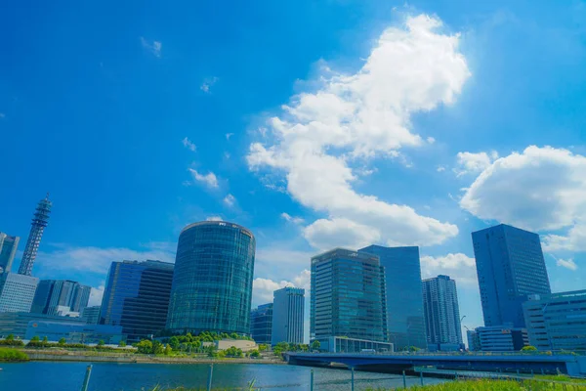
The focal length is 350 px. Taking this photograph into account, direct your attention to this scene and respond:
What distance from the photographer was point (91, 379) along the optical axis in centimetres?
5769

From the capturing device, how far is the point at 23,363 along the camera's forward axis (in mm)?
78750

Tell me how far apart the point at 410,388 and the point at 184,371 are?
6984cm

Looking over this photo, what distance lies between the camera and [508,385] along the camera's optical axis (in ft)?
71.8

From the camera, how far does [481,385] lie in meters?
21.7

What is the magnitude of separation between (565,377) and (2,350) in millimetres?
103920

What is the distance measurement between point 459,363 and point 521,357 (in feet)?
45.5

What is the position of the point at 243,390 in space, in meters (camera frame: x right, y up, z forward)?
(-2.75, -10.85, 19.58)

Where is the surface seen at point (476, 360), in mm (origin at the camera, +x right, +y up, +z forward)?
(38112, -34250, 73188)

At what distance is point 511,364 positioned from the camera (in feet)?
228

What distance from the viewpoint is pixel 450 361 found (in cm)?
7662

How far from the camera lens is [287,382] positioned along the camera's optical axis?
6538cm

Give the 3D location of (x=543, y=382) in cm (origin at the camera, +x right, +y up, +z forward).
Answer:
(1801, -1345, 2528)

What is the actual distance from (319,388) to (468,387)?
40154 mm

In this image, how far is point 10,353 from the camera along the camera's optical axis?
78688 millimetres

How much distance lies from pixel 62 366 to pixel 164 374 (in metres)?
26.9

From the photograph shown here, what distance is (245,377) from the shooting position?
73.5 m
